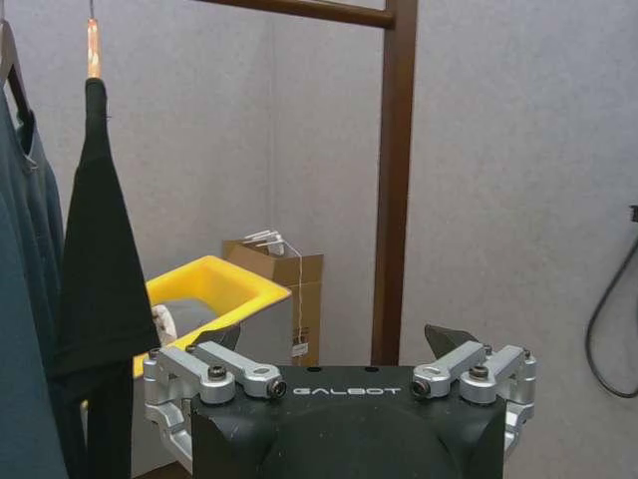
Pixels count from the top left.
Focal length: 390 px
Estimate the distance between the camera and pixel 202,95.

2.15 m

Tell me which of pixel 522,296 and pixel 78,81 is more distant from the lens.

pixel 78,81

Pick the nearer of pixel 459,98 and pixel 557,276.

pixel 557,276

Tell me the distance between the camera and pixel 525,456.

1.30 m

Give me the range from the camera to pixel 298,337.

2.09 m

What is the distance between pixel 78,81 and pixel 202,95, measured point to point?

0.60 m

